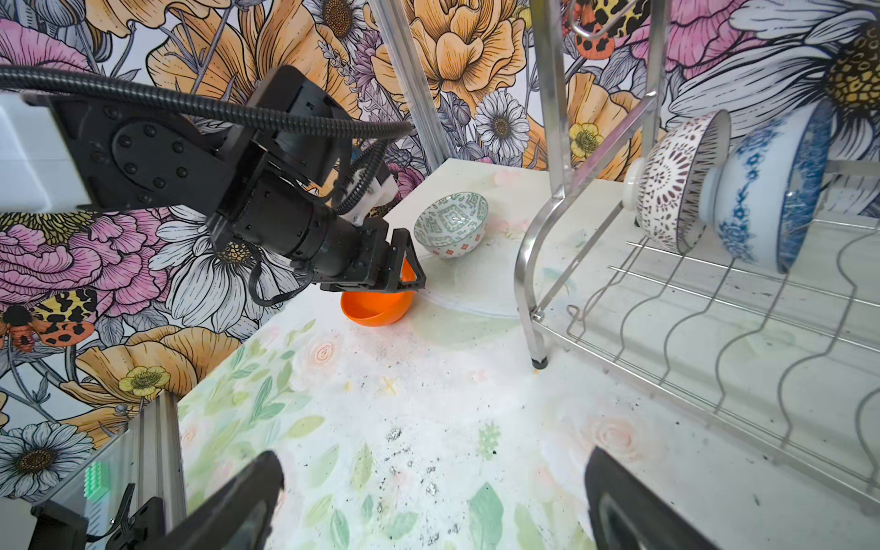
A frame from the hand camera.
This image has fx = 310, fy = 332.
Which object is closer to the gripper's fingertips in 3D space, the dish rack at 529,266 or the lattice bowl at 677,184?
The dish rack
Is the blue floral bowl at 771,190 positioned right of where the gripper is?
Yes
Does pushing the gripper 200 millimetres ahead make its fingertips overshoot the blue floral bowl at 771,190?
Yes
